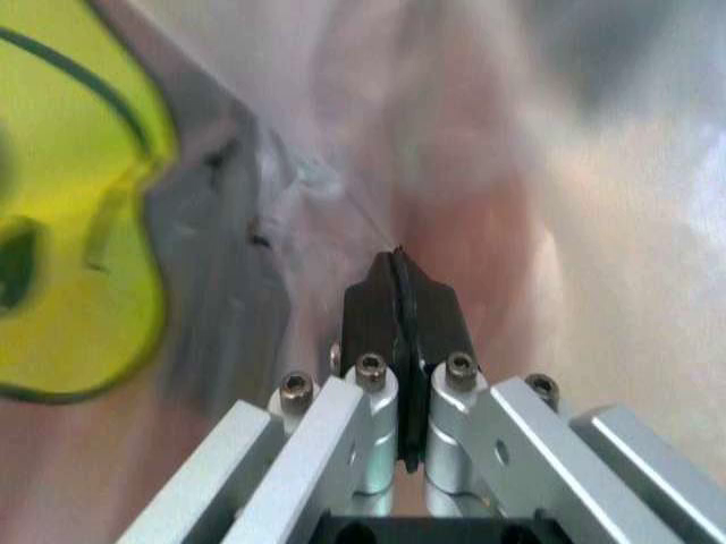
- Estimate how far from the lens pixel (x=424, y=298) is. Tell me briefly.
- It's 11.4 cm away.
